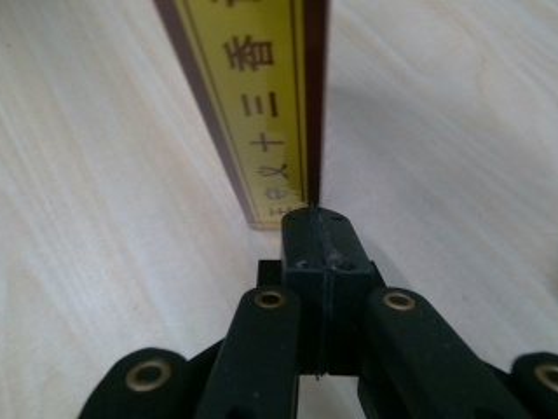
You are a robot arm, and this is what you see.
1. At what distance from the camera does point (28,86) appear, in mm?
160 millimeters
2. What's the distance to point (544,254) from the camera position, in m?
0.113 meters
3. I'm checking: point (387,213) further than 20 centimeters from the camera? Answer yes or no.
no
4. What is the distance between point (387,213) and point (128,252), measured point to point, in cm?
8.6 centimeters
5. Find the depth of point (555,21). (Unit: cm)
14.7 centimeters
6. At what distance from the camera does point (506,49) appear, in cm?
14.3 centimeters
